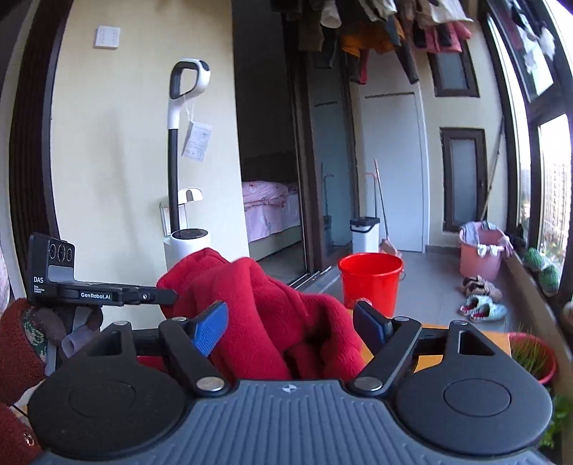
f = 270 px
Estimate the camera's range to the pink basin seen at (480, 255).
(1) 2.4 meters
(2) 1.5 meters
(3) 6.3 meters
(4) 3.9 meters
2
Estimate the distance from the camera to the upright vacuum seen at (173, 161).
(1) 0.6 meters
(2) 1.0 meters
1
Give the depth of the red bucket seen at (371, 282) relative to the camera.
(1) 2.5 meters
(2) 1.2 meters
(3) 0.6 meters
(4) 0.3 meters
2
How far back is the spot at pixel (337, 200) relative to the spot at pixel (430, 201), as seen by the camera?
(1) 0.4 meters
(2) 1.8 meters
(3) 3.7 meters
(4) 0.9 meters
1
From the camera, how far is the spot at pixel (432, 80)?
(1) 5.9 meters
(2) 3.3 meters
(3) 1.9 meters
(4) 1.1 meters
3
If I drew a straight line from the red bucket seen at (371, 282) to the spot at pixel (394, 54), how long would it be?
(1) 2.2 meters
(2) 4.0 meters
(3) 1.2 meters
(4) 0.7 meters
1
The spot at pixel (502, 311) vs the spot at pixel (483, 251), which is nearer the lens?
(1) the spot at pixel (483, 251)
(2) the spot at pixel (502, 311)
2
